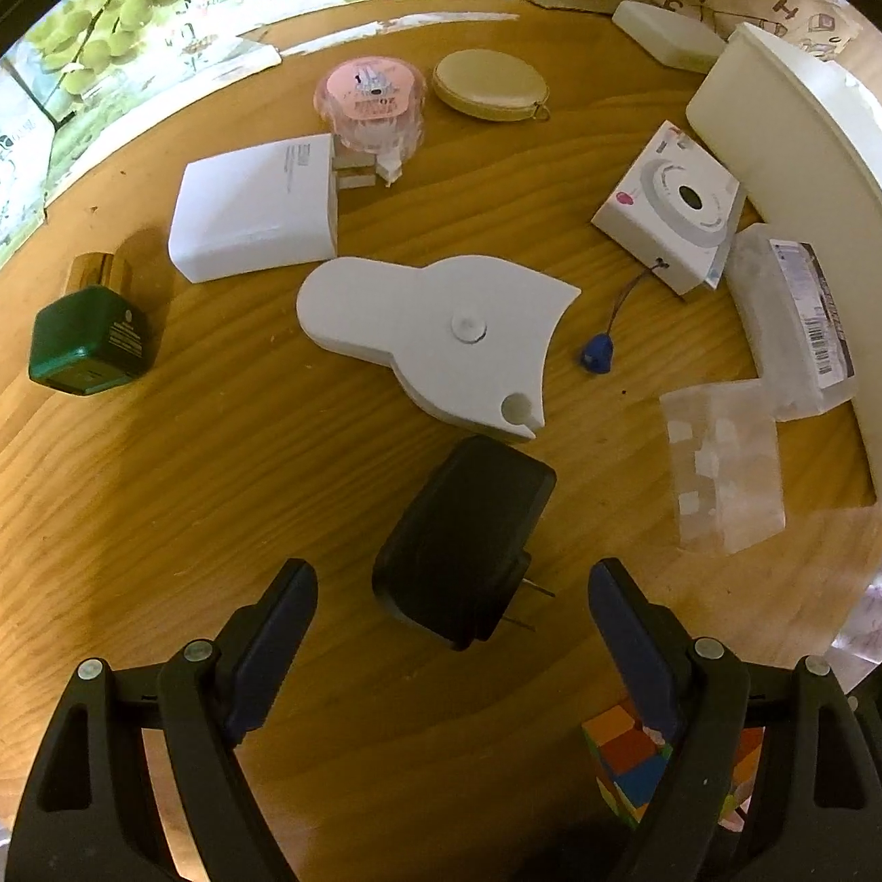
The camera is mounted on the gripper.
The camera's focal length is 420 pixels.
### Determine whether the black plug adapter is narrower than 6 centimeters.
Yep.

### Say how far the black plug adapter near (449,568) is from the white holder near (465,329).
6.7 centimeters.

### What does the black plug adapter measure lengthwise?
5.5 centimeters.

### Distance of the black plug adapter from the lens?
10.9 centimeters.

